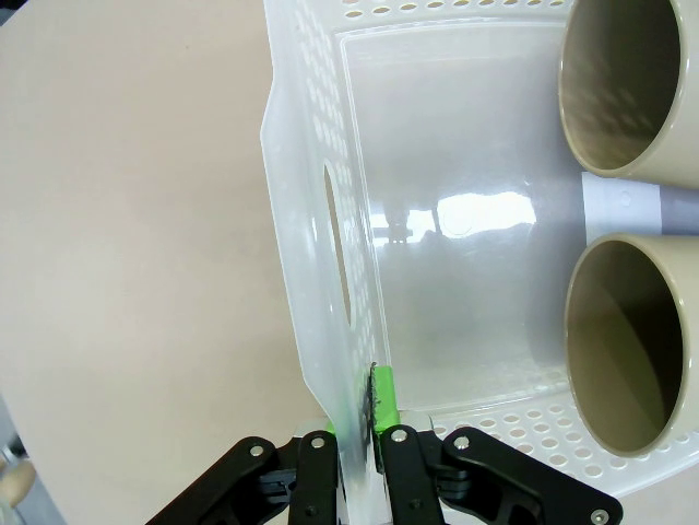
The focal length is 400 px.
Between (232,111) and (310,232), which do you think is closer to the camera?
(310,232)

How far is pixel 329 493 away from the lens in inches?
3.07

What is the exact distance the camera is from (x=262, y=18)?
180 mm

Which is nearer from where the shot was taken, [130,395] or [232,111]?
[232,111]

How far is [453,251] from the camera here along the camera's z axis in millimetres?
188

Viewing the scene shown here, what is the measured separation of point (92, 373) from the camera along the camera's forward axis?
0.251 metres

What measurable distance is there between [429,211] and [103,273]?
0.691 feet

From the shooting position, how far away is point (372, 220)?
192mm

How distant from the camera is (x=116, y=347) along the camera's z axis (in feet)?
0.786

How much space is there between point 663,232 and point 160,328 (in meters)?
0.295

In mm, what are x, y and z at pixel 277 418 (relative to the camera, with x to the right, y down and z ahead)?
(-43, 90, 223)

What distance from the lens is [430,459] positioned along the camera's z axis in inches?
3.60

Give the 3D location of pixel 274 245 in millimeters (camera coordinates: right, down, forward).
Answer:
(-39, -12, 203)

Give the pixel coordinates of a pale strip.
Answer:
(623, 202)

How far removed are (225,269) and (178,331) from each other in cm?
5.5

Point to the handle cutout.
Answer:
(340, 257)

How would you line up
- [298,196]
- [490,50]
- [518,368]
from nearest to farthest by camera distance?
[298,196] → [490,50] → [518,368]

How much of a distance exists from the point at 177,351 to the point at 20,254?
0.588 ft

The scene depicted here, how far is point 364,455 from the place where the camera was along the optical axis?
112 mm
